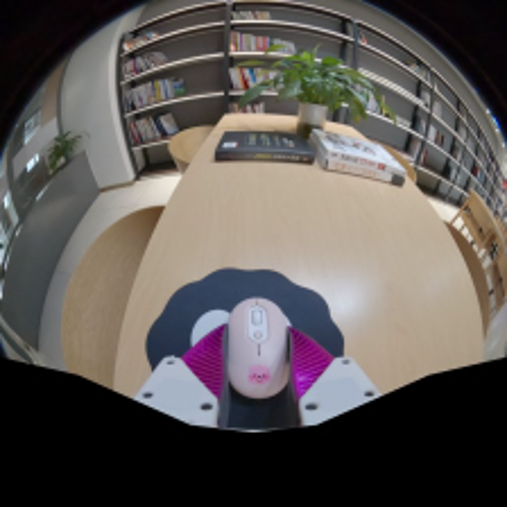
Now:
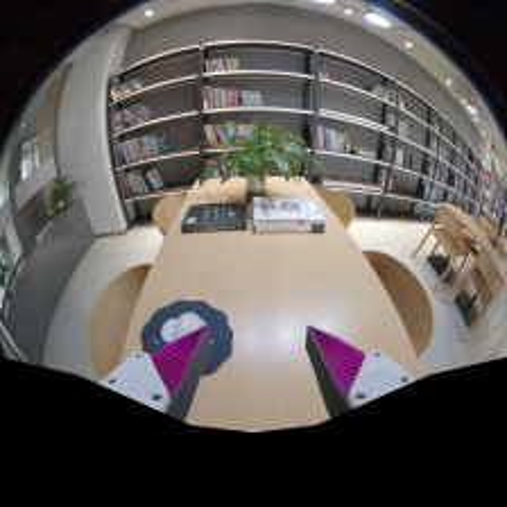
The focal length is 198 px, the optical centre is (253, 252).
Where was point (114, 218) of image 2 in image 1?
[120, 168]
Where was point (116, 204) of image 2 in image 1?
[123, 153]
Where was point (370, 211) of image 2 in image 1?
hidden
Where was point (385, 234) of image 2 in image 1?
hidden
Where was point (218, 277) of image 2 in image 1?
[292, 226]
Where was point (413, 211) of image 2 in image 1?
[437, 190]
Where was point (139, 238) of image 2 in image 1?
[148, 188]
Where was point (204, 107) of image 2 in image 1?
[231, 50]
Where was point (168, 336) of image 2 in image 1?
hidden
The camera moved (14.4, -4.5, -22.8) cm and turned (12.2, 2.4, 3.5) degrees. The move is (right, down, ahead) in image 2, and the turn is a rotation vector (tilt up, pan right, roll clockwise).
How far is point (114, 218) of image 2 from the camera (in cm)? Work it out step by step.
Match in image 1: (120, 168)
Lens distortion: too large to triangulate
Estimated depth ≈ 199.5 cm
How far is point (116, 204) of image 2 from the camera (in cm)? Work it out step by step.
Match in image 1: (123, 153)
Lens distortion: too large to triangulate
Estimated depth ≈ 189.8 cm
